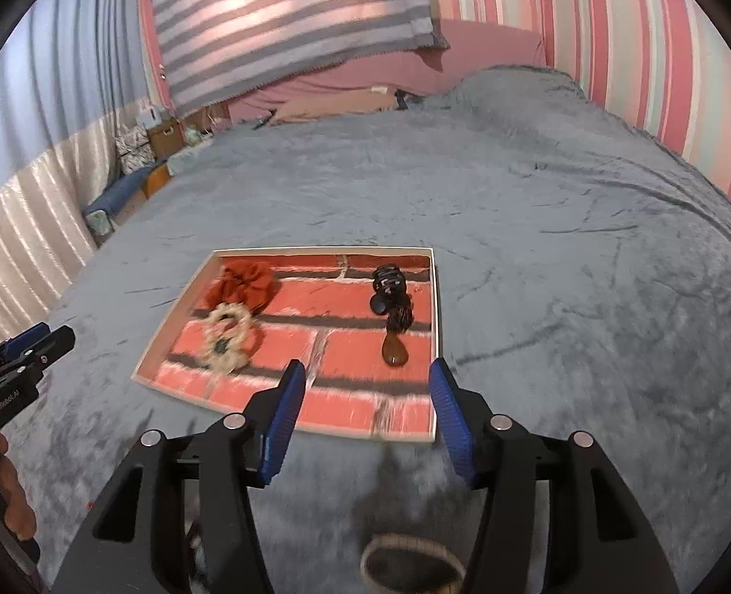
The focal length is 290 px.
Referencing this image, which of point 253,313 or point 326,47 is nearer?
point 253,313

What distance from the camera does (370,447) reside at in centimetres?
23.0

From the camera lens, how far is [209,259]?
0.406 metres

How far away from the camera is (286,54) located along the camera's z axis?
119.8cm

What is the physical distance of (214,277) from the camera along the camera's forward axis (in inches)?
16.33

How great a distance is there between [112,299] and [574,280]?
2.572 ft

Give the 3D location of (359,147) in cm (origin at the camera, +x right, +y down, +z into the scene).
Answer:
(-1.8, -43.3, 77.9)

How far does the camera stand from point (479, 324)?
0.312 meters

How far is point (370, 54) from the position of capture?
1.221 metres

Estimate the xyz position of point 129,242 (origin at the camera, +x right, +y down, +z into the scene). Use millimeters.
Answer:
(-624, -141, 584)

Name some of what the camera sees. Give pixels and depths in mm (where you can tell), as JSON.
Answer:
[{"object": "cream scrunchie", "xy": [229, 340], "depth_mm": 298}, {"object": "rust scrunchie", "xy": [248, 283], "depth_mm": 360}, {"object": "shallow brick-patterned tray", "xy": [433, 333], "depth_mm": 286}, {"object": "beige ring", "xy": [412, 569]}]

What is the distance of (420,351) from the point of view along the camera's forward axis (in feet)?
0.972

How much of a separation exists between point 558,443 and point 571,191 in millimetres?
553

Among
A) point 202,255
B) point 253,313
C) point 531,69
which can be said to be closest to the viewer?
point 253,313

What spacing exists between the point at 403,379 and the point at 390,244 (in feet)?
0.725

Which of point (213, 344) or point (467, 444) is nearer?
point (467, 444)

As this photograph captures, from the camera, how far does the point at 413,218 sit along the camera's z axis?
0.477m

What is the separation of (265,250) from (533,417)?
392mm
